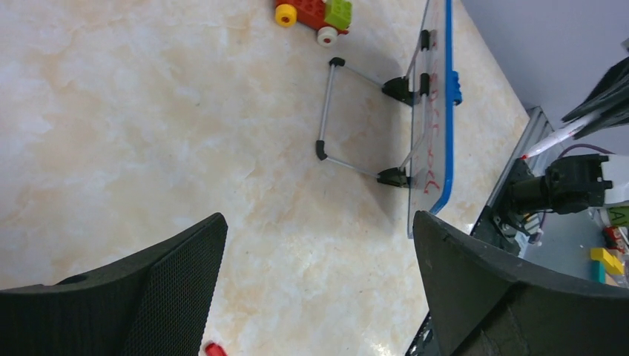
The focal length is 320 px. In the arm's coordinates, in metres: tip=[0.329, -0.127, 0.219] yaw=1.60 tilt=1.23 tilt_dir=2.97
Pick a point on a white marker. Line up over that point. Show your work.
White marker: at (569, 131)
Where the gripper would land: (219, 251)
Offset right in the picture ~ 0.230 m
Offset up in the picture ~ 0.091 m
Picture right, in the arm's axes = (cos(yaw), sin(yaw)) = (cos(1.60), sin(1.60)) = (-0.029, 1.000)
Picture up, in the arm's axes = (-sin(yaw), cos(yaw)) = (-1.000, -0.029)
Move = offset right * picture right + offset up * picture up = 0.230 * (-0.029, 1.000) + 0.091 * (-1.000, -0.029) = (-0.098, 0.227) m
New position = tip + move = (0.329, -0.127) + (-0.098, 0.227) = (0.231, 0.100) m
Length of the move = sqrt((-0.098)**2 + 0.227**2) = 0.247 m
Lined up before moving (within 0.02 m)? 0.247 >= 0.02, so no
